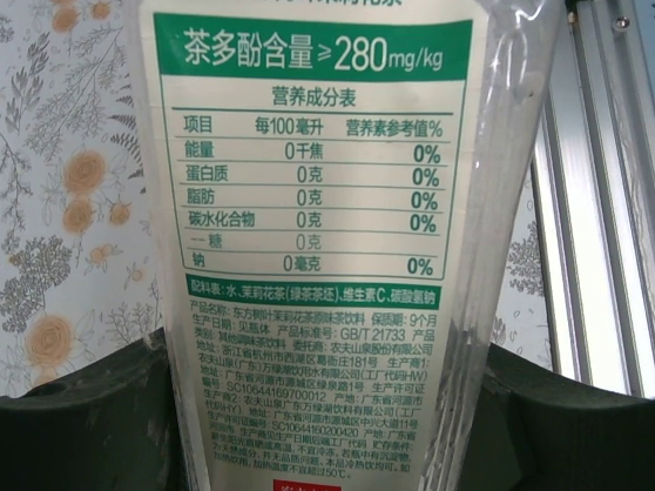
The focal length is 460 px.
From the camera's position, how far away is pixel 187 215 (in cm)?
6.5

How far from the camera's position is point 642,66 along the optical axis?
14.08 inches

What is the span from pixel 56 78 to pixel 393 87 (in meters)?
0.48

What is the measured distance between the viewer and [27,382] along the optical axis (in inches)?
13.93

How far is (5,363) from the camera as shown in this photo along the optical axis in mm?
360

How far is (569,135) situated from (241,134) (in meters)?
0.36

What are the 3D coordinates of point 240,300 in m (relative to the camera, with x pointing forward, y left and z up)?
(0.068, 0.013, -0.008)

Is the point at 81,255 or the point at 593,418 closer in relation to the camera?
the point at 593,418

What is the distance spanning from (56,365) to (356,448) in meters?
0.36

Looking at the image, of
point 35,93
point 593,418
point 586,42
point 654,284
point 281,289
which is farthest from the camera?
point 35,93

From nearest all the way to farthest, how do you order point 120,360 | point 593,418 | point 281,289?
point 593,418
point 281,289
point 120,360

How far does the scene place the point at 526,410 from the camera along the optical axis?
62mm

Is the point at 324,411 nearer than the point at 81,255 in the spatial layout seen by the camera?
Yes

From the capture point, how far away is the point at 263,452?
7.7 cm

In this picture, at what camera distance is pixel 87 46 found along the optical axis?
43.6 cm

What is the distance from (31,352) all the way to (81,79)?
0.25m

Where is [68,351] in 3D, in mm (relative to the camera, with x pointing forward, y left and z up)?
(356, 206, -84)

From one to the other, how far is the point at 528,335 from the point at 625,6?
27.8cm

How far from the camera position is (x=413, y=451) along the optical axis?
75 mm

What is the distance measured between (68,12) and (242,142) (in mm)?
513

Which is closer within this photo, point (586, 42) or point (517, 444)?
point (517, 444)

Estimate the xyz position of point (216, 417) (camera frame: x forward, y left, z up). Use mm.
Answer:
(77, 19, -29)

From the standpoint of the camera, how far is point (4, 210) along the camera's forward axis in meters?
0.40
